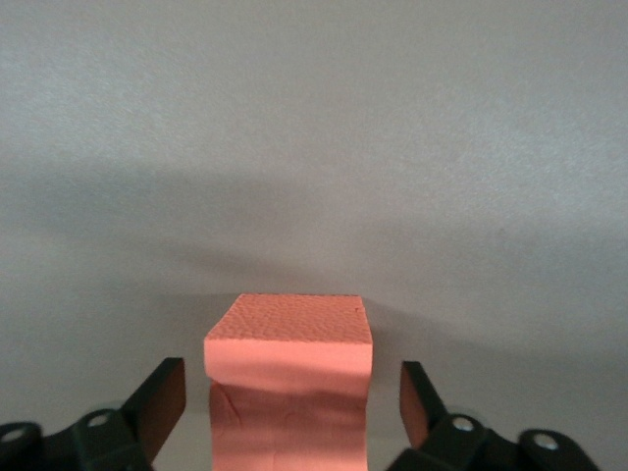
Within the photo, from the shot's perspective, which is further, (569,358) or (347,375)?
(569,358)

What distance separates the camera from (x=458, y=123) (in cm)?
16.9

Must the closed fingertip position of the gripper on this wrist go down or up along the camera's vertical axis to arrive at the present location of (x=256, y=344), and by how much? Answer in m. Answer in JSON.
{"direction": "up", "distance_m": 0.026}

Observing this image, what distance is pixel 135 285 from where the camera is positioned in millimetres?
186

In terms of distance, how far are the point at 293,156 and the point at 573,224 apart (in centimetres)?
13.2

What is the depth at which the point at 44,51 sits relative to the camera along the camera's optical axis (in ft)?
0.563

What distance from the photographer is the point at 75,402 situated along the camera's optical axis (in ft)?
0.647

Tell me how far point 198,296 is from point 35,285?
8.3cm

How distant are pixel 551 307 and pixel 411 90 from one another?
0.121 meters

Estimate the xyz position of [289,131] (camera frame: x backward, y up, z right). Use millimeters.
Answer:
(-172, 49, -12)

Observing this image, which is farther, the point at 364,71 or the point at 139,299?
the point at 139,299

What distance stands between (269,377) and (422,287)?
87 millimetres

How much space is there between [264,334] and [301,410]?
0.097ft

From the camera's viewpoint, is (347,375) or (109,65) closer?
(347,375)

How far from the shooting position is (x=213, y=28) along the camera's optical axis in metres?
0.167

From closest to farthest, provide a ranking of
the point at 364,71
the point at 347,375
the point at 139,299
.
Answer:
the point at 347,375
the point at 364,71
the point at 139,299

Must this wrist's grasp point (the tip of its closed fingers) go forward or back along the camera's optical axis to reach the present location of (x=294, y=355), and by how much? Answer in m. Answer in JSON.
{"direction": "back", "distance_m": 0.034}

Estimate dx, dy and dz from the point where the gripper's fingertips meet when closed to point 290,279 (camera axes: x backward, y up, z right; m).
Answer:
(-0.018, 0.043, -0.002)

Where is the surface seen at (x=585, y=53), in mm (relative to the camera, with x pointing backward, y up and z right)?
(-163, 80, 116)

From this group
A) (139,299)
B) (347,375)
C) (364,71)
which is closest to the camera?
(347,375)

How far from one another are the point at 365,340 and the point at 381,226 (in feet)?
0.201

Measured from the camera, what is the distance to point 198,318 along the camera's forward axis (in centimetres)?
18.8

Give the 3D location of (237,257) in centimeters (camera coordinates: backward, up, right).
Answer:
(-18.2, -0.9, -3.8)

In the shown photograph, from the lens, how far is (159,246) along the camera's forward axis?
18.3cm

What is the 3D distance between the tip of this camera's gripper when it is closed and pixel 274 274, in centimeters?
5.0

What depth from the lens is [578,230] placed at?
17.4cm

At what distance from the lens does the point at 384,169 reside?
6.82 inches
